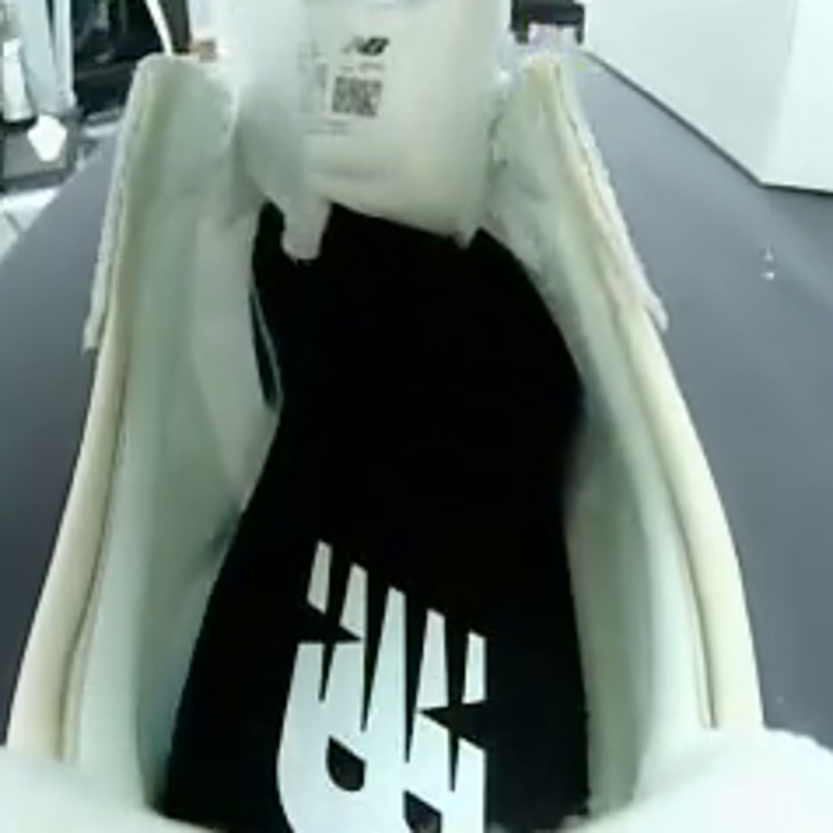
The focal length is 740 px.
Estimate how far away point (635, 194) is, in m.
0.334
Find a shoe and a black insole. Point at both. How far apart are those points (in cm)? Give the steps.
Shoe: pixel (365, 575), depth: about 12.1 cm
Black insole: pixel (404, 512), depth: about 13.0 cm
Gap in the image plane: about 1.2 cm
Depth gap = 13.0 - 12.1 = 0.9 cm
Distance = sqrt(gap in the image plane^2 + depth gap^2) = sqrt(1.2^2 + 0.9^2) = 1.5 cm
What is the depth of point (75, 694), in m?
0.068
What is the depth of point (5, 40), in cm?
151.8
